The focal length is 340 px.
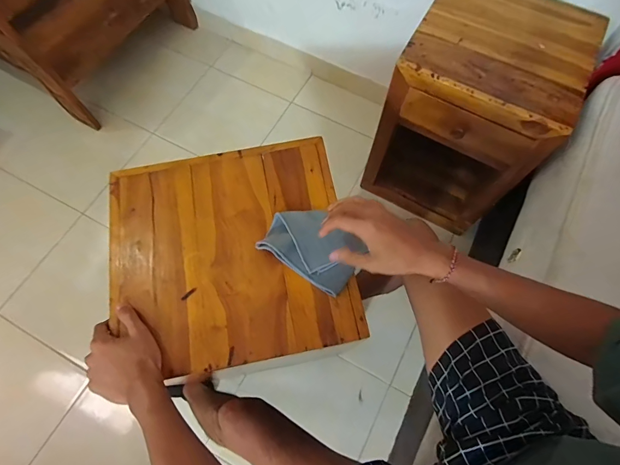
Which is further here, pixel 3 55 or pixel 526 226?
pixel 3 55

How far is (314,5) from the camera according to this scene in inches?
50.08

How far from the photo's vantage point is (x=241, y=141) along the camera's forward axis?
1.454 metres

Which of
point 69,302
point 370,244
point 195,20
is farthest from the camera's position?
point 195,20

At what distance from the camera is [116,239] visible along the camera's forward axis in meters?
0.568

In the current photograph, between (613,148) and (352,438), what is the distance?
3.137 ft

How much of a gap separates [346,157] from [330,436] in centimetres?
104.6

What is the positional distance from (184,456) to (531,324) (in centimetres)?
42.6

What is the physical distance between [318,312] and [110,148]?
1221 mm

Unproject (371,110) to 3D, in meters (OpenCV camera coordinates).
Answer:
(0.245, -0.478, 1.369)

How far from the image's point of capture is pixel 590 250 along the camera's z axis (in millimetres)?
615

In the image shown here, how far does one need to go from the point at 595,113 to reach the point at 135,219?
98.4cm

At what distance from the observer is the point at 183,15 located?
1598 mm

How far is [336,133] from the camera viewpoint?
1.459m

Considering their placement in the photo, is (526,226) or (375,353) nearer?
(526,226)

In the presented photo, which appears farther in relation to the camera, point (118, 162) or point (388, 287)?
point (118, 162)

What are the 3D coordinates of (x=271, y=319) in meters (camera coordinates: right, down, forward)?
(-0.057, 0.131, 0.505)

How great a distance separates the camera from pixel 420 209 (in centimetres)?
122.3

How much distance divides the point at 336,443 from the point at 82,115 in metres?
1.487

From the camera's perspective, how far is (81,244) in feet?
4.077

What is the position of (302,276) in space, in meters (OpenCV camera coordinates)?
(-0.010, 0.068, 0.522)

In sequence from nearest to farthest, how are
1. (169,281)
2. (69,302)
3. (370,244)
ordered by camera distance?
1. (370,244)
2. (169,281)
3. (69,302)

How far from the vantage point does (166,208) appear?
581 mm
